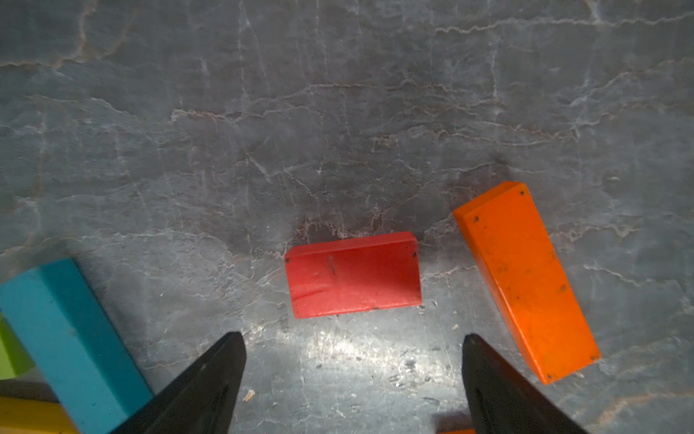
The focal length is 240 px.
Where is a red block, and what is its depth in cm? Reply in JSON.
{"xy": [352, 274], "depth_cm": 11.1}
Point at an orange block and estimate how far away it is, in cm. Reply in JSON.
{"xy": [525, 282], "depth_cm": 10.9}
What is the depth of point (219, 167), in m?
0.119
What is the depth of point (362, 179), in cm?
11.8
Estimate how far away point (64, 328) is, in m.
0.117
